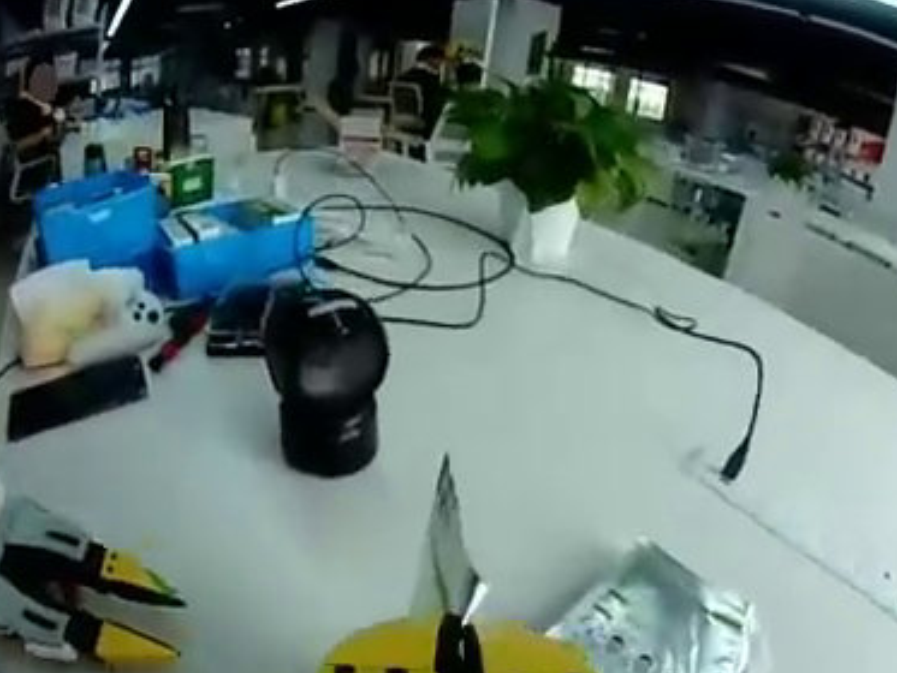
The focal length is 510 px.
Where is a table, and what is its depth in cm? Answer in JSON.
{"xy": [595, 405], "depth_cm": 51.7}
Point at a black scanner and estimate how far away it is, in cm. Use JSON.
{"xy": [325, 373], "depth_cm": 34.6}
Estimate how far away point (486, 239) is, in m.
0.920
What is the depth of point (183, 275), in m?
0.563
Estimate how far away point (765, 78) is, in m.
3.656
